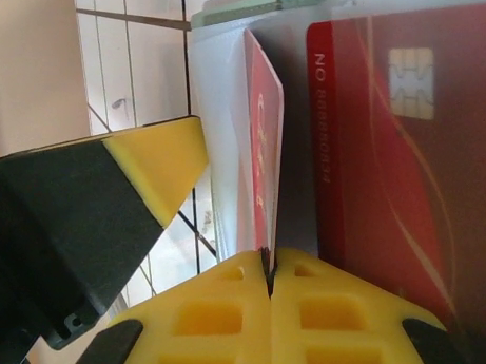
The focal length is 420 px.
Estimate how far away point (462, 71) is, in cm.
6.7
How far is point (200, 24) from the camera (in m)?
0.162
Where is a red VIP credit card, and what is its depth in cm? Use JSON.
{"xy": [457, 114], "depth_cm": 6.8}
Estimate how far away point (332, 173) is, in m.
0.097
